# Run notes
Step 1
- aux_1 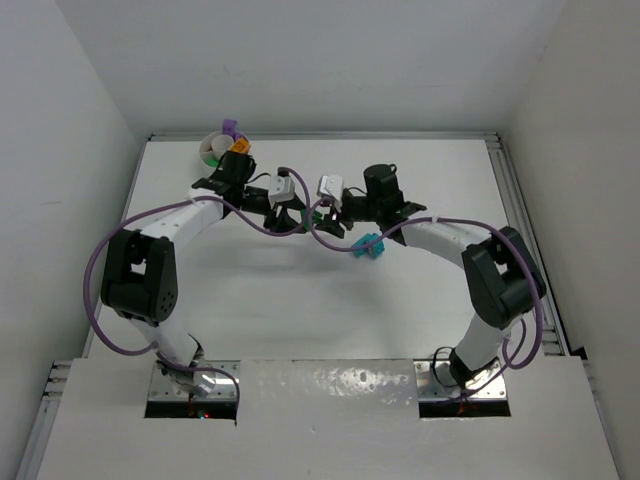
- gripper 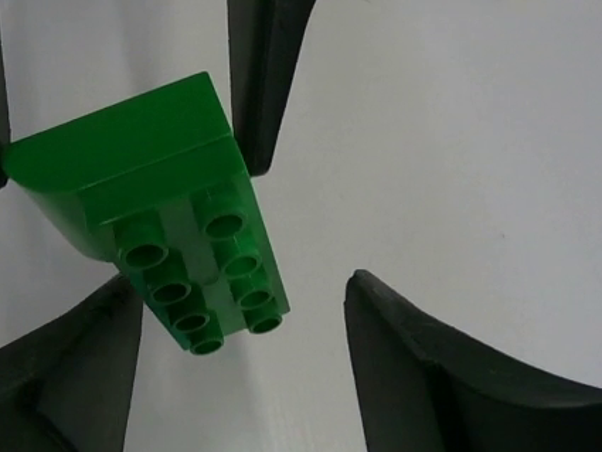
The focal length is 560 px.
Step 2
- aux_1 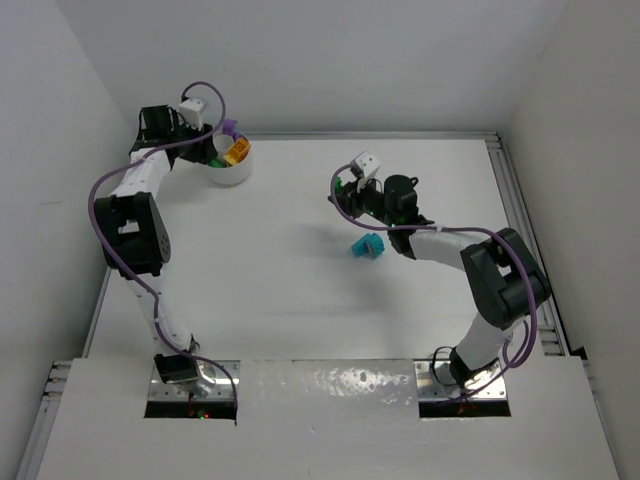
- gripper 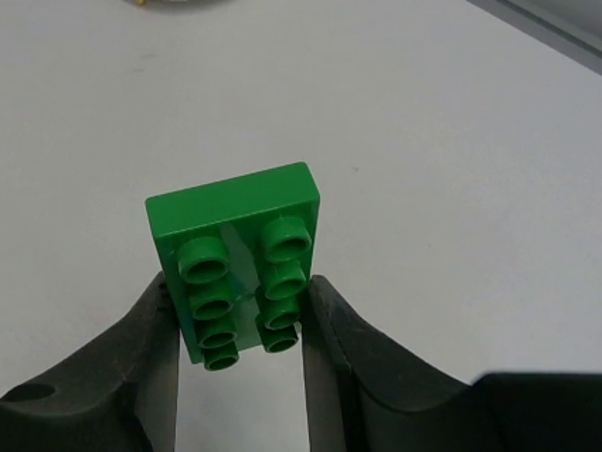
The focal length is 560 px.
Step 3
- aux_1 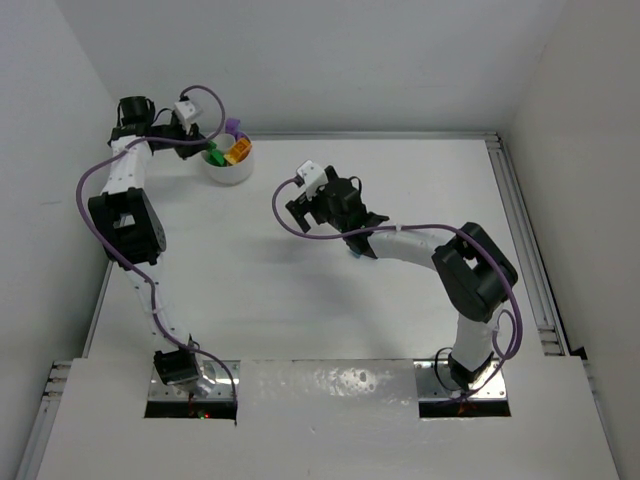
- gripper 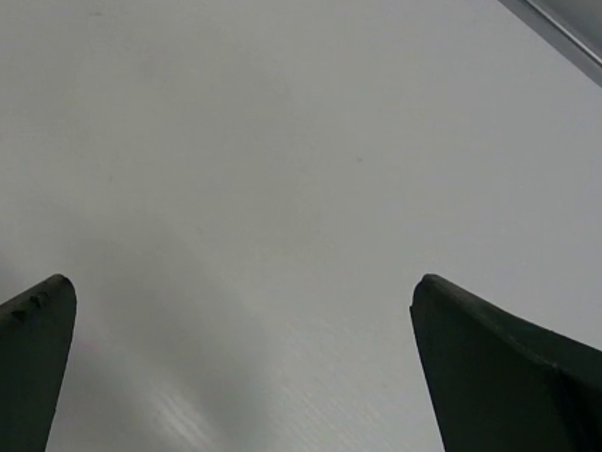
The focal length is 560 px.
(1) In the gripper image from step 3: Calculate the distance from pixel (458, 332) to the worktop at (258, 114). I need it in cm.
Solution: 22.7 centimeters
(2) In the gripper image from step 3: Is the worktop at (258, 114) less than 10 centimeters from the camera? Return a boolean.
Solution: false
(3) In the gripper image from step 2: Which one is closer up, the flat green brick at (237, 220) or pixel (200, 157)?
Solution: the flat green brick at (237, 220)
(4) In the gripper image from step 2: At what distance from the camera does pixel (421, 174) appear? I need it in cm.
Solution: 35.8 centimeters
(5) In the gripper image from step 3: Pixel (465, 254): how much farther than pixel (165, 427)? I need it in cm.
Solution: 7.8 centimeters
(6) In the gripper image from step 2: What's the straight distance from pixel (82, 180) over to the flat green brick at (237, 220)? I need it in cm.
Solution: 28.1 centimeters
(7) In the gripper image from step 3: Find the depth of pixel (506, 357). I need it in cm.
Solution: 9.9 centimeters
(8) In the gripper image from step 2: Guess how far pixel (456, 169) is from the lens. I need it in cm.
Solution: 36.1 centimeters
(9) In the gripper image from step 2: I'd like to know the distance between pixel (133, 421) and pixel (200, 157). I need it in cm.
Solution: 29.4 centimeters
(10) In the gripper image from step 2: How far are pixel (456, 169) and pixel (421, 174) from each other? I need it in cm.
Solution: 2.3 centimeters
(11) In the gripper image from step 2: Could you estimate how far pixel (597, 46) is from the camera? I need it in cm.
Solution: 44.4 centimeters
